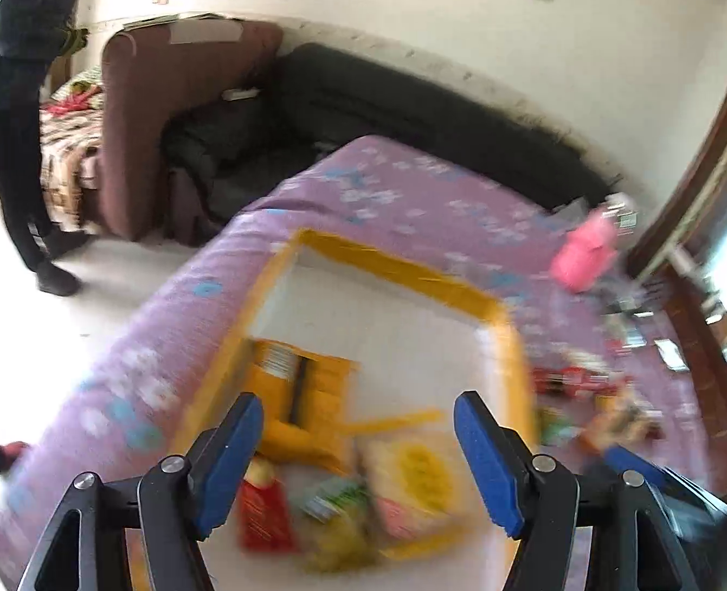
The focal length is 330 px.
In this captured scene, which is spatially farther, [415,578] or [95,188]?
[95,188]

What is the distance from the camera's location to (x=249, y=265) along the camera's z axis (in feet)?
0.963

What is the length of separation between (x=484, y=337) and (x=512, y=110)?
1.553m

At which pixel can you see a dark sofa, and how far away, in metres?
(375, 111), 1.325 metres

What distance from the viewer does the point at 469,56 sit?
4.128ft

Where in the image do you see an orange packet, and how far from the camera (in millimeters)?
(315, 387), 215 millimeters

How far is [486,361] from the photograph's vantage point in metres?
0.315

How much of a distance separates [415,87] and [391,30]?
381 millimetres

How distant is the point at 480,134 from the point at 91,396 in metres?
1.569

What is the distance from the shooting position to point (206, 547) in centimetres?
13.4

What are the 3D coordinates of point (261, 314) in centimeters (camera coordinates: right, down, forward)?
(-7.7, 1.4, 24.5)

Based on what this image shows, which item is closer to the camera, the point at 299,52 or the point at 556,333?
the point at 556,333

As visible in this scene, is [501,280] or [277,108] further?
[277,108]

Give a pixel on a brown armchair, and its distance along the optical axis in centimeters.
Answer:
(158, 116), 92.0 centimeters

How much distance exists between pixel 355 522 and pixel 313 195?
355 mm

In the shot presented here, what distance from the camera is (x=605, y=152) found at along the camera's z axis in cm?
132.7

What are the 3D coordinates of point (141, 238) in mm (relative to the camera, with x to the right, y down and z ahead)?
(-964, -260, 1218)

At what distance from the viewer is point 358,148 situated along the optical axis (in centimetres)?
58.4

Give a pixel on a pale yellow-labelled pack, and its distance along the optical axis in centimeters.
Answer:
[418, 474], 19.5 centimeters

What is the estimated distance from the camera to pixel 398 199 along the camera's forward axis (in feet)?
1.623

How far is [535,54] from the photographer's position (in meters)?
1.144

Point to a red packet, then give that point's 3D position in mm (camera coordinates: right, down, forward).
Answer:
(267, 512), at (-55, 123, 156)

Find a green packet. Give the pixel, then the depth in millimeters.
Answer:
(337, 501), 166 millimeters
